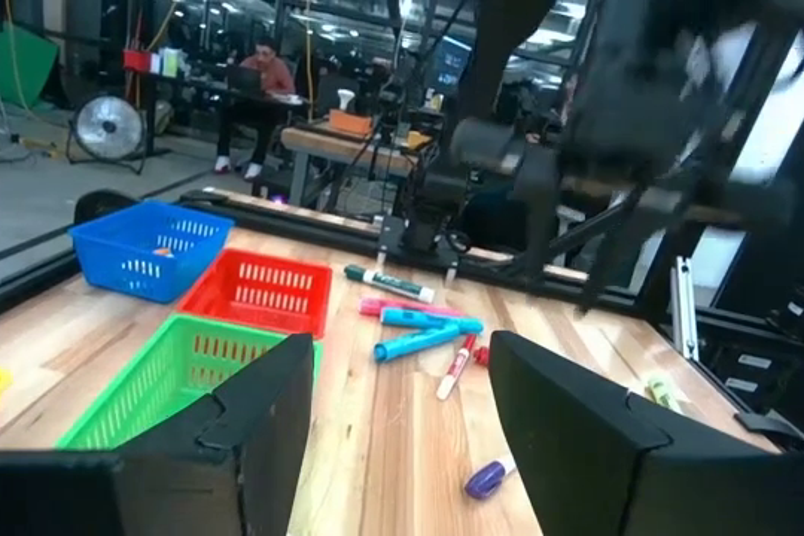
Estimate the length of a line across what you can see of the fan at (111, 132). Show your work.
True span ≈ 53.0 cm
Edges: (71, 126), (143, 137)
Span in the image = √((143 − 71)² + (137 − 126)²) = 73 px
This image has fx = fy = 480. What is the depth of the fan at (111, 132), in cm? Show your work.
Depth = focal length × true span / span in the image = 480 × 53.0 / 73 = 348.5 cm
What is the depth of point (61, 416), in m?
0.318
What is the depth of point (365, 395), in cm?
41.2
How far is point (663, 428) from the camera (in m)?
0.064
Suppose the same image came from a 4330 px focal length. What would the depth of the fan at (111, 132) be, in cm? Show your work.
Depth = focal length × true span / span in the image = 4330 × 53.0 / 73 = 3143.7 cm
